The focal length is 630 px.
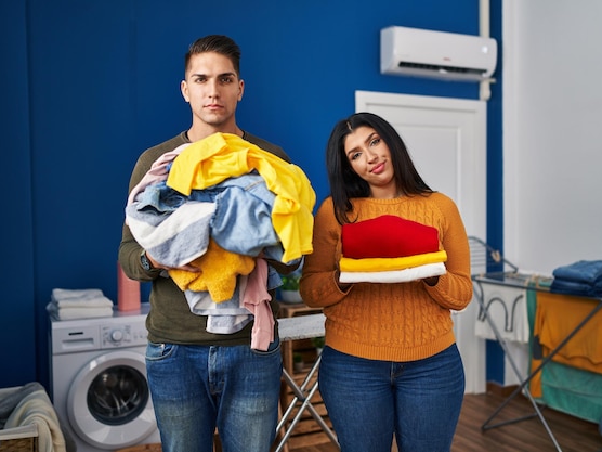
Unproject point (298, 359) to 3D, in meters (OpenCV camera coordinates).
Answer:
(-0.02, 0.78, 3.69)

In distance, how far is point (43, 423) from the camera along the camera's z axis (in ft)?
8.35

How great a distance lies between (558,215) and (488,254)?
0.59 m

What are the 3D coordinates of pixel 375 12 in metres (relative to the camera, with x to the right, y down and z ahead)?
(0.50, -1.44, 4.25)

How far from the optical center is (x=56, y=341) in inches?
120

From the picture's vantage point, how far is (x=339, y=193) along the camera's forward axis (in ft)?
5.63

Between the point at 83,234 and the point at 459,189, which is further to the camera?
the point at 459,189

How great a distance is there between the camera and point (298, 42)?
159 inches

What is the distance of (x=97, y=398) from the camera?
10.5ft

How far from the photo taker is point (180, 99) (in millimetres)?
3702

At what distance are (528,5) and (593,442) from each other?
2.87m

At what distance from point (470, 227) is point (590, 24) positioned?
154 centimetres

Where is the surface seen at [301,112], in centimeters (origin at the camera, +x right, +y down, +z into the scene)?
(0, -73, 407)

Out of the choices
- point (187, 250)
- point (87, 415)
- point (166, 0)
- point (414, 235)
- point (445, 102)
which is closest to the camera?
point (187, 250)

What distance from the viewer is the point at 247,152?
1.41 m

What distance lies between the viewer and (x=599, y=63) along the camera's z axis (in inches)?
151

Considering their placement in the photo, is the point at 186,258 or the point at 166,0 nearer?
the point at 186,258

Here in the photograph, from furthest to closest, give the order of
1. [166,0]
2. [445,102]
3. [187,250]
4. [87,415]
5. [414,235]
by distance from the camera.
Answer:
[445,102]
[166,0]
[87,415]
[414,235]
[187,250]

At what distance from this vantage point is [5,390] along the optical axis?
3.05 m

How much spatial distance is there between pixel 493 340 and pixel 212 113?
3.59 meters

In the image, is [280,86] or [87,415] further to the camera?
[280,86]

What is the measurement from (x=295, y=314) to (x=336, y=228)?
81.0 inches

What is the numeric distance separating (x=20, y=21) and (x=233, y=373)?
2640mm
